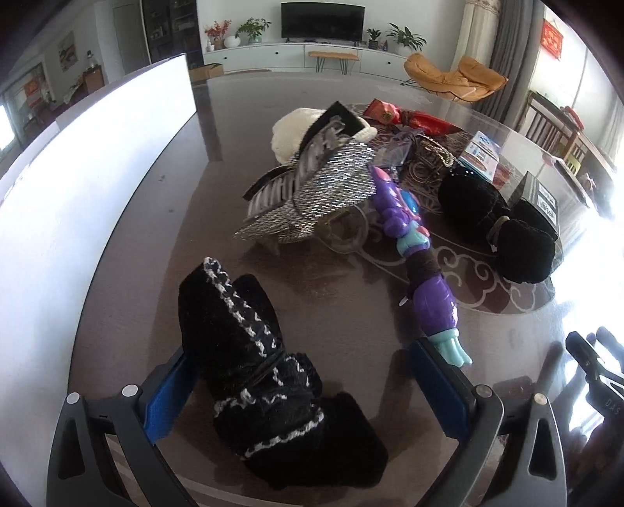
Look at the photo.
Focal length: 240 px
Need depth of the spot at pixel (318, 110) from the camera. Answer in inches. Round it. 6 in
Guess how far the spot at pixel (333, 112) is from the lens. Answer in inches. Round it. 4 in
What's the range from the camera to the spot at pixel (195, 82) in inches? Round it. 16 in
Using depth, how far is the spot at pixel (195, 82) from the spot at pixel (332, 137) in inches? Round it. 22 in
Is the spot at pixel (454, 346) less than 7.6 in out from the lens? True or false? true
